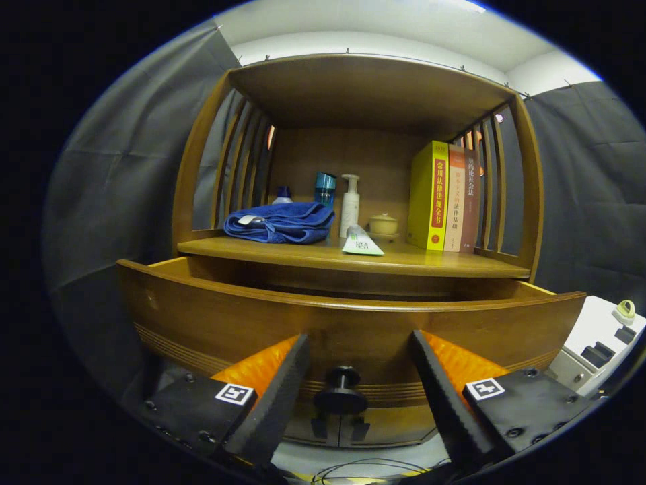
Estimate how far from the lens the worktop at (353, 259) is. In cm, please. Number only. 26.2
From where the camera stands, is pixel (286, 322) or pixel (391, 88) closer? pixel (286, 322)
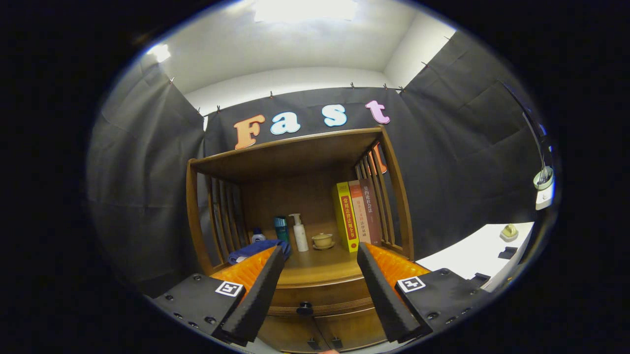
Estimate how far from the lens the blue cloth at (255, 249) is. In cm, please. Number only. 44.3
From where the camera stands, is the countertop at (320, 267) or the pump bottle at (299, 233) closer? countertop
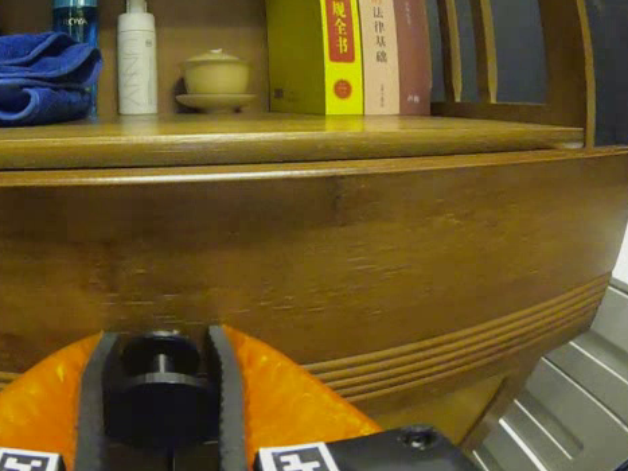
Estimate how far from the lens the small lidded cup at (218, 73) is. In cm, please. Number only. 40.7
From where the camera stands, is the wooden cabinet at (155, 255) or the pump bottle at (136, 47) closer? wooden cabinet
